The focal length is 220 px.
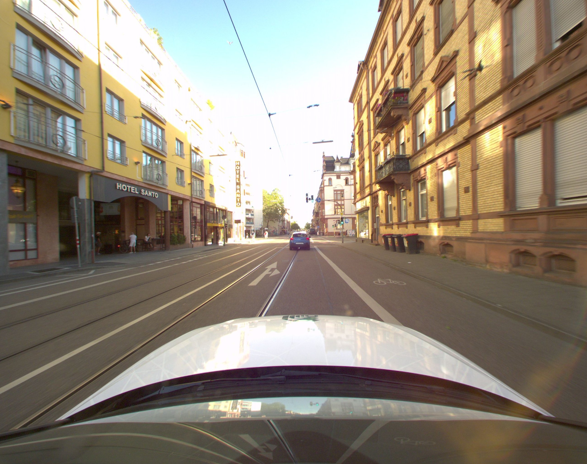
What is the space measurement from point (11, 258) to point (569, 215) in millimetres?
18302

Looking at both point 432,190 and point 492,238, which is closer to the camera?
point 492,238

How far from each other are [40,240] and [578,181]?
2190cm

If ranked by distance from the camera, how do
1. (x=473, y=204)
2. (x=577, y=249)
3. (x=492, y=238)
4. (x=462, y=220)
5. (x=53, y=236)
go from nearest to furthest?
(x=577, y=249) → (x=492, y=238) → (x=473, y=204) → (x=462, y=220) → (x=53, y=236)

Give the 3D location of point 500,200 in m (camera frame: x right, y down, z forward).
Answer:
(6.39, -0.95, 6.69)

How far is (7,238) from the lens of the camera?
903cm

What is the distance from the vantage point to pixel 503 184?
655 cm

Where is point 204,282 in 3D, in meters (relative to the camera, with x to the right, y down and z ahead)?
(-2.76, 1.54, 6.91)

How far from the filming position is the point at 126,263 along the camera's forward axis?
13.0 meters

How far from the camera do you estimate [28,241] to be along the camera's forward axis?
39.3 ft

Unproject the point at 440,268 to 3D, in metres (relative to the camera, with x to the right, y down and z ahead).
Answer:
(5.10, 1.24, 7.55)

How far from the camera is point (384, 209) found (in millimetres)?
16890

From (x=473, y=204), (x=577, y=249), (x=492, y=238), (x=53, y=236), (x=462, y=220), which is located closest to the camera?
(x=577, y=249)

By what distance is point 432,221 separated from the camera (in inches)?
415

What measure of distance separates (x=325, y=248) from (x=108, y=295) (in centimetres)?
1520

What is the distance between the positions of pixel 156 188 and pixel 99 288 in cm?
1330

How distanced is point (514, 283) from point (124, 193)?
19430mm

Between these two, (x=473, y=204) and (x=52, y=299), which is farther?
(x=473, y=204)

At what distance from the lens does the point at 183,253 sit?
18.2m

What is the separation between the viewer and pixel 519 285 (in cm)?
505

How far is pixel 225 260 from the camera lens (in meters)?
12.4

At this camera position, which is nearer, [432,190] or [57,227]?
[432,190]

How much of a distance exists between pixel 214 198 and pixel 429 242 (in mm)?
25173
